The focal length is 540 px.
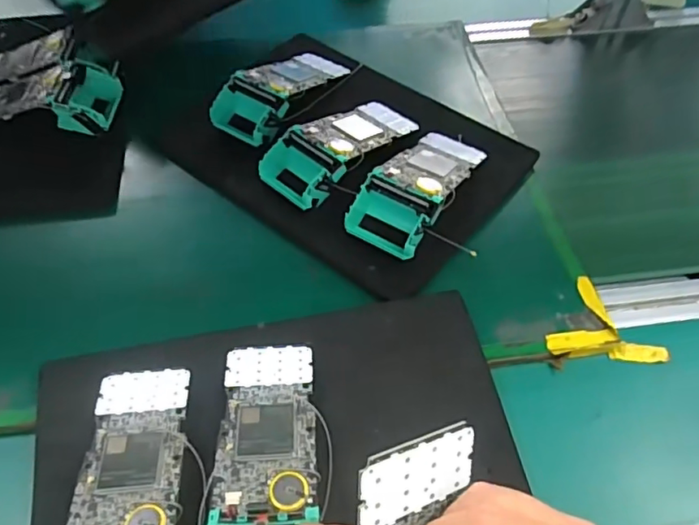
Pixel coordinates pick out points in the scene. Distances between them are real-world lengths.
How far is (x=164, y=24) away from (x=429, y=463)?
624mm

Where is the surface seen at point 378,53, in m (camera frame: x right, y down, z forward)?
(0.037, -0.271, 0.706)

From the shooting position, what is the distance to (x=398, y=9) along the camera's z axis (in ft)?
3.032

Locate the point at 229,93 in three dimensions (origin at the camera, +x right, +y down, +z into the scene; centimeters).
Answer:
(-13.3, -18.7, 59.9)

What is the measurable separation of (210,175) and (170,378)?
236mm

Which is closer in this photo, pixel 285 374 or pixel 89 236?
pixel 285 374

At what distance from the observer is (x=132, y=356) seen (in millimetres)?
438

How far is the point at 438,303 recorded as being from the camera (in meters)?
0.468

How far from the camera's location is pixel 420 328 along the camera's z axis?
1.493 feet

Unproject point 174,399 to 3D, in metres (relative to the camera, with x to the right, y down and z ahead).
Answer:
(-0.130, 0.102, 0.401)

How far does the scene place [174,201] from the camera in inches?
21.57

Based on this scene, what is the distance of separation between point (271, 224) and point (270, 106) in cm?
13.4

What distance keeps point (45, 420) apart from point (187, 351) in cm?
11.2

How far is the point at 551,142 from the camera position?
847 millimetres

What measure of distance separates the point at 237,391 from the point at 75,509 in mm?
126

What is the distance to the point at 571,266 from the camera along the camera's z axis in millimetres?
510

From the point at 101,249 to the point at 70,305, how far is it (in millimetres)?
61

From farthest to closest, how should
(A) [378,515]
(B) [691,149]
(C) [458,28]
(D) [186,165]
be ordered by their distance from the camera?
(B) [691,149] > (C) [458,28] > (D) [186,165] > (A) [378,515]

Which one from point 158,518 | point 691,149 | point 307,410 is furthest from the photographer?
point 691,149

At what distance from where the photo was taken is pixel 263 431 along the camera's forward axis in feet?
1.238

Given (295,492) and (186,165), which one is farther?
(186,165)

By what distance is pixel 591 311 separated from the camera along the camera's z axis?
47.5 centimetres

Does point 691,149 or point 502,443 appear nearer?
point 502,443
